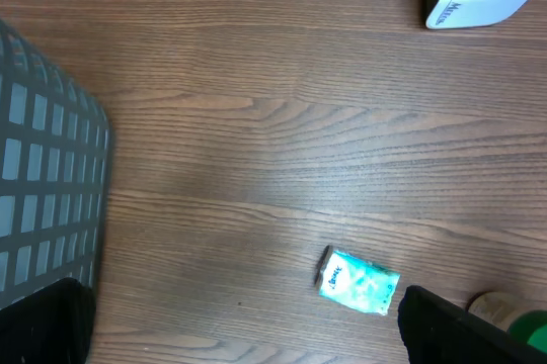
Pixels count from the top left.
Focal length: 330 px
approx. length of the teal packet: 7.7 centimeters.
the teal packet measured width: 4.9 centimeters.
